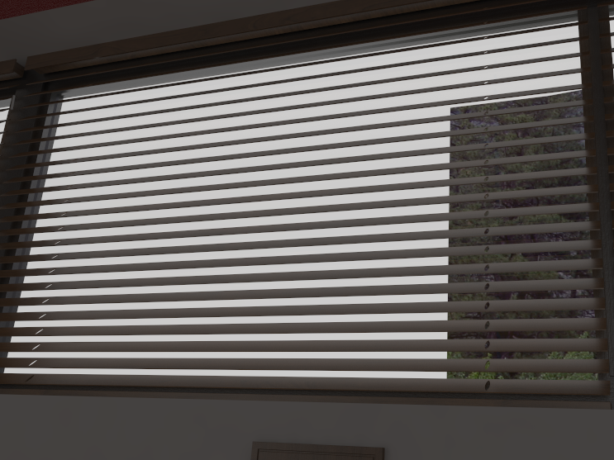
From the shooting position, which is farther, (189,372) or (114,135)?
(114,135)

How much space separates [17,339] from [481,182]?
1.16m

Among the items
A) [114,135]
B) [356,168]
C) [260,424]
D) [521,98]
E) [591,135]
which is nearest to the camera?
[260,424]

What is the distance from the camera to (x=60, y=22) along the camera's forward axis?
71.6 inches

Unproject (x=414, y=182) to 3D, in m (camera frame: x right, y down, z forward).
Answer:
(0.21, -0.09, 1.45)

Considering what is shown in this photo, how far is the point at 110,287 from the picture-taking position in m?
1.73

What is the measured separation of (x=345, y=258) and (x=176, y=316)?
1.25 ft

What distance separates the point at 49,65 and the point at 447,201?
1159mm

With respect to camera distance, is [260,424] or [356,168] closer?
[260,424]

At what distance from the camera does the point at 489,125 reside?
1.47m

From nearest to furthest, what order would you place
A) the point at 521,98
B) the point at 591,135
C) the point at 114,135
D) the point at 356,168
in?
the point at 591,135
the point at 521,98
the point at 356,168
the point at 114,135

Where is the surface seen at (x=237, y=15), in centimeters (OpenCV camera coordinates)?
(-16, -50, 172)

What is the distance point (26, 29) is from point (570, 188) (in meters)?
1.37

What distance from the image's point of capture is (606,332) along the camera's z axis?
124 centimetres

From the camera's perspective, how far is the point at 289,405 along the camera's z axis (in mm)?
1091

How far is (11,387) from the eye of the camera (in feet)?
5.63

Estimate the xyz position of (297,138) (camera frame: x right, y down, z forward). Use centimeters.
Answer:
(-2, -21, 165)

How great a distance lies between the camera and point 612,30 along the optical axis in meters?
1.42

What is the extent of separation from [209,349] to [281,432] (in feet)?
1.44

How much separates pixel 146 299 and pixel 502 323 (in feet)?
2.48

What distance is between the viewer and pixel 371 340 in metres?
1.38

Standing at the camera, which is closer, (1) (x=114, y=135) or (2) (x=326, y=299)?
(2) (x=326, y=299)

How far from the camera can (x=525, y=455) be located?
0.94m
